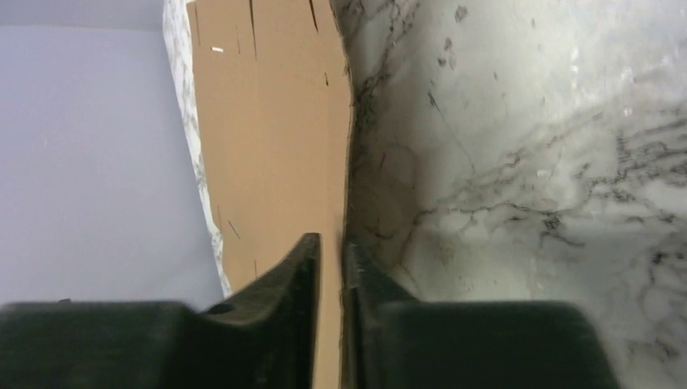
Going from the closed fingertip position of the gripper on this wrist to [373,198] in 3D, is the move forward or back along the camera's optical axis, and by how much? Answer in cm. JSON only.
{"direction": "forward", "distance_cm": 6.2}

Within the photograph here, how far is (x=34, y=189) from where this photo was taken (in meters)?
0.68

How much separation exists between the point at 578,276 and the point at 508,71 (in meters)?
0.07

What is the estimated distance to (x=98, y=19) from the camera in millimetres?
751

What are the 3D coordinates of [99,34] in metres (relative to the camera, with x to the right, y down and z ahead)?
(-0.550, -0.362, 0.775)

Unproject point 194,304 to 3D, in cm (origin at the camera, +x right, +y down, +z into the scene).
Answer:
(-33.6, 23.8, 77.4)

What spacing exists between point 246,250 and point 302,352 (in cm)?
43.4

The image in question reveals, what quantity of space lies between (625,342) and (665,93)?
0.246 ft

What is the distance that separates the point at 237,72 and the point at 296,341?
0.36 meters

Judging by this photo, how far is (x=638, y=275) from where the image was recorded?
0.10m

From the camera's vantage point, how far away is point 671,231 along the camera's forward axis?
0.10m

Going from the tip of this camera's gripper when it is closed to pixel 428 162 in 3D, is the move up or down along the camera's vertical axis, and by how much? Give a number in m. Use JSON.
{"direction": "up", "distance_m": 0.035}

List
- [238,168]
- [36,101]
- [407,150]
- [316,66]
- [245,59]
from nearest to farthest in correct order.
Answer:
[407,150]
[316,66]
[245,59]
[238,168]
[36,101]

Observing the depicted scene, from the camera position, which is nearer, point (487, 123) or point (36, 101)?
point (487, 123)

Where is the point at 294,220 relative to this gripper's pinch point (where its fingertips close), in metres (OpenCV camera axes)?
(-0.041, 0.003, 0.167)

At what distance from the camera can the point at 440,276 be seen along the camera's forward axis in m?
0.17

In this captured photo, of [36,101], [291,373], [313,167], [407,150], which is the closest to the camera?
[291,373]

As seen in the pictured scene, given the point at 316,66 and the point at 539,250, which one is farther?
the point at 316,66

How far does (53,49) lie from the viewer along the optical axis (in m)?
0.73

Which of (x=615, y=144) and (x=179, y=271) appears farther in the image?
(x=179, y=271)

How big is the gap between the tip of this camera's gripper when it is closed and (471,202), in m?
0.06

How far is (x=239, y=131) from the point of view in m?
0.42

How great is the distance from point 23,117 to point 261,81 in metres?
0.67

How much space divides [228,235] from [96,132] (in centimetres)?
41.4

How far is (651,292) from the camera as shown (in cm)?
10.1

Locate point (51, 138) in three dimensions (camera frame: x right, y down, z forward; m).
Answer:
(-0.595, -0.118, 0.702)

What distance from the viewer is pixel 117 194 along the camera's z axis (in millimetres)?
740
